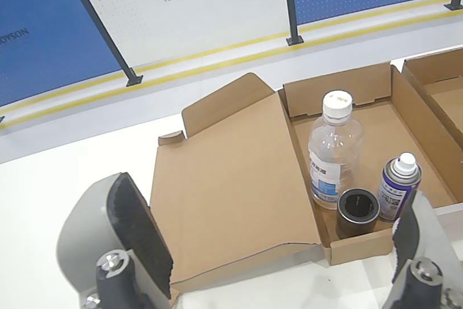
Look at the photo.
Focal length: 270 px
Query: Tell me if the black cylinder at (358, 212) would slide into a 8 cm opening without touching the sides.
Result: yes
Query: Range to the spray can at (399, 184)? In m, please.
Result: about 0.312 m
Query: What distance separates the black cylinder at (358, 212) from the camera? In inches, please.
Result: about 13.5 in
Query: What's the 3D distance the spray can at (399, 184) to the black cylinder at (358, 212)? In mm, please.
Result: about 62 mm
